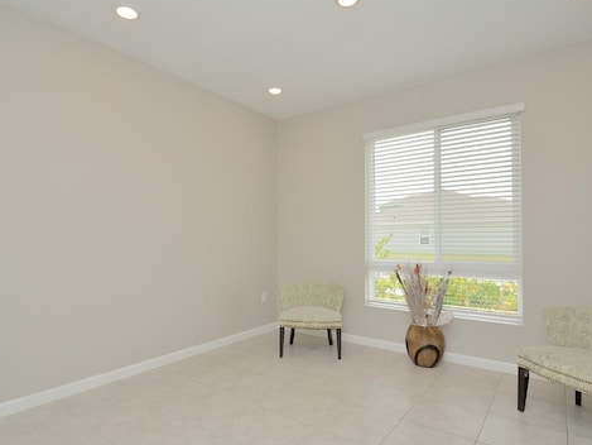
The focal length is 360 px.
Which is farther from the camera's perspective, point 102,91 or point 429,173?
point 429,173

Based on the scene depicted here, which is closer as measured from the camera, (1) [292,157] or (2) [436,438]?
(2) [436,438]

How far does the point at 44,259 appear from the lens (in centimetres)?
258

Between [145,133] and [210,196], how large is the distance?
3.09 ft

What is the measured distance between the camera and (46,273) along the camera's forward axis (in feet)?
8.50

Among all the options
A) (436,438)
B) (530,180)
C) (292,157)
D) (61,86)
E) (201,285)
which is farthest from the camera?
(292,157)

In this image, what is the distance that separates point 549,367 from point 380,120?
2.71 m

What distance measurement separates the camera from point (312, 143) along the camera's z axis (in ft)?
14.9

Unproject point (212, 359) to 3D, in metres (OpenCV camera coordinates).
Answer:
(-0.82, 1.33, 3.53)

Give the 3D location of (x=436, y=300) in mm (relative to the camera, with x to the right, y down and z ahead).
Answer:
(1319, 732, 3494)

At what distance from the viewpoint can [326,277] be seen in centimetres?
439

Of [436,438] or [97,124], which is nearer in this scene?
[436,438]

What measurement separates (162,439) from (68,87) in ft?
8.44

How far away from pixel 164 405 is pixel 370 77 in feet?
11.0

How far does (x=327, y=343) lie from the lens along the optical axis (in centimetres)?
414

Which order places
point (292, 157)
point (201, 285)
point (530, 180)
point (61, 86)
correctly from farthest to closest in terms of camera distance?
point (292, 157)
point (201, 285)
point (530, 180)
point (61, 86)

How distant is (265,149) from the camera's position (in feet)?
15.3

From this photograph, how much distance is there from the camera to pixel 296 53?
3.10 m

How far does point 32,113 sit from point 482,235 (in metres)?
3.83

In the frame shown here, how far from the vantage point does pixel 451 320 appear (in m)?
3.52

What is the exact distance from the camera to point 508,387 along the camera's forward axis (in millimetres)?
2953

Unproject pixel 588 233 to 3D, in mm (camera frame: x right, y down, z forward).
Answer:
(2307, 83, 2957)

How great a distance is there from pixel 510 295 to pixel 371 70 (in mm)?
2403
